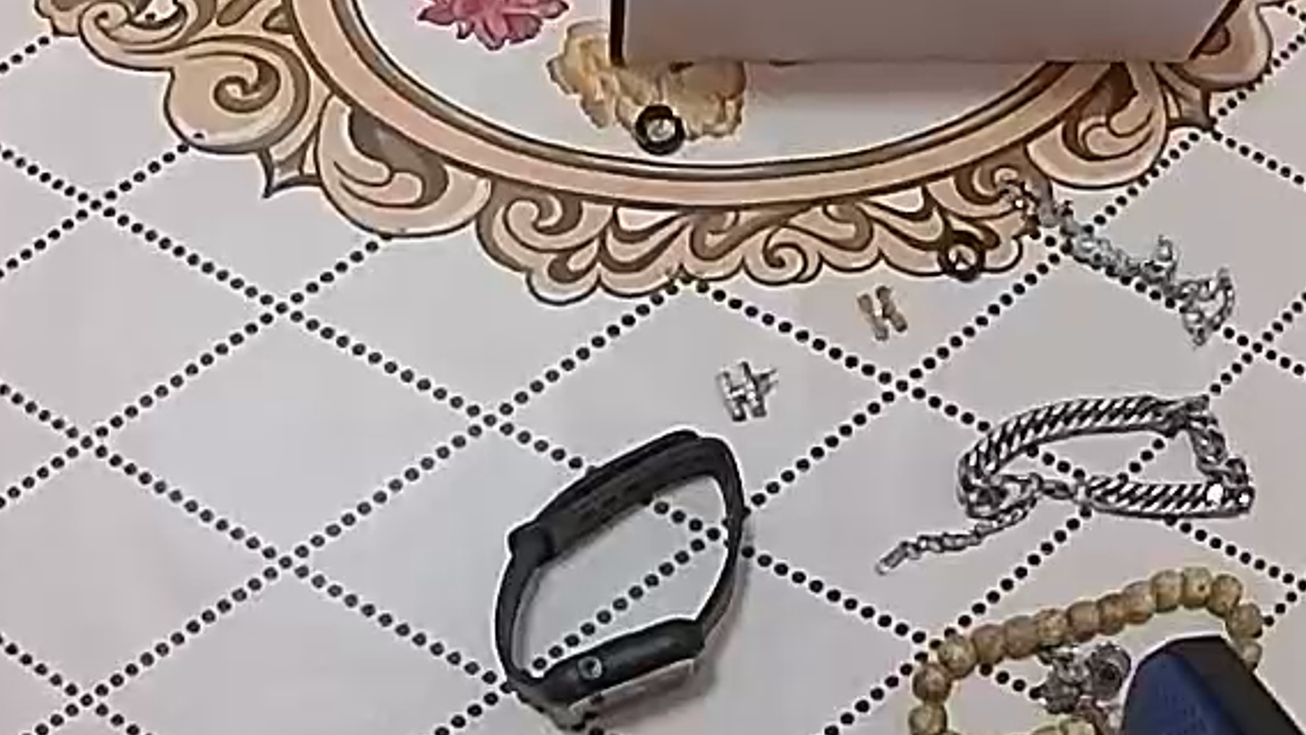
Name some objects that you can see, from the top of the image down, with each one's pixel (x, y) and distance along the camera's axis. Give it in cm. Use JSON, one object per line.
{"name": "silver charm bracelet", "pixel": [1005, 478], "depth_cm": 34.2}
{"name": "black fitness tracker", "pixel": [643, 657], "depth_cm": 29.9}

